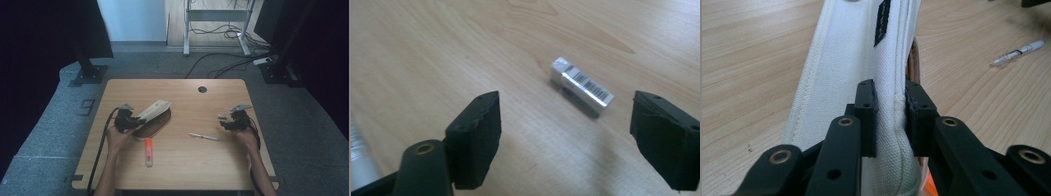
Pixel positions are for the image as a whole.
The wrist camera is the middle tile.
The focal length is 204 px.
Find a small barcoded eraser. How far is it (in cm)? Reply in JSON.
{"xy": [582, 87], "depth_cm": 12.7}
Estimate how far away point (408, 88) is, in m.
0.142
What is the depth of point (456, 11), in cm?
17.7
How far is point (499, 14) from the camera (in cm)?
17.7
